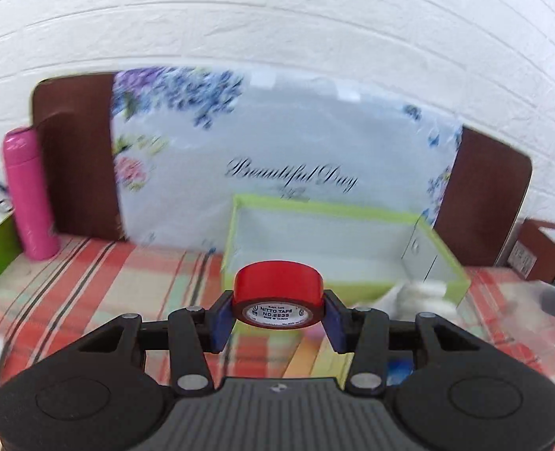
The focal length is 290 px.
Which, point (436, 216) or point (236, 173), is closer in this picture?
point (236, 173)

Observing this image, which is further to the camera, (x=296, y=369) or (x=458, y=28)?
(x=458, y=28)

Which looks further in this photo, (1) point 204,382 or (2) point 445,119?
(2) point 445,119

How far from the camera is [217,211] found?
389 millimetres

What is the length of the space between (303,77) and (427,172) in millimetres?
215

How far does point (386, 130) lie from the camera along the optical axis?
34.4 centimetres

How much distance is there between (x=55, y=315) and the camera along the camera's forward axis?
0.26 m

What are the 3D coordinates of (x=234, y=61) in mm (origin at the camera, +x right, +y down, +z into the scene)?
(-52, -200, 314)

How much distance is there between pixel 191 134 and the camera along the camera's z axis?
33.2 cm

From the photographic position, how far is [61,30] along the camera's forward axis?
0.26 metres

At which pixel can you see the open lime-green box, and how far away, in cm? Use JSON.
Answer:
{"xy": [338, 215], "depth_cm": 39.4}

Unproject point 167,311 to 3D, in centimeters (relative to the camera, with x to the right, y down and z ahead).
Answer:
(-12.3, 9.7, 30.3)

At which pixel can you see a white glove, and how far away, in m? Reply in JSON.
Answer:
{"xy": [421, 294], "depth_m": 0.231}

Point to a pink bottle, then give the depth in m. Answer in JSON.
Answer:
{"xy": [30, 195], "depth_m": 0.292}

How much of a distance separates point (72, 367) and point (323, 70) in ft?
1.22

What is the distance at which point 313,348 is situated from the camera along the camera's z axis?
26.1cm

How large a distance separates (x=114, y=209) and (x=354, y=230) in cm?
34.6

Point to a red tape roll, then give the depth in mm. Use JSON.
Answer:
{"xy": [277, 298], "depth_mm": 122}

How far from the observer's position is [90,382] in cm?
5.1

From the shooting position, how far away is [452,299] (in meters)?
0.28

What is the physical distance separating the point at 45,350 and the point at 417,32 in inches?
23.00
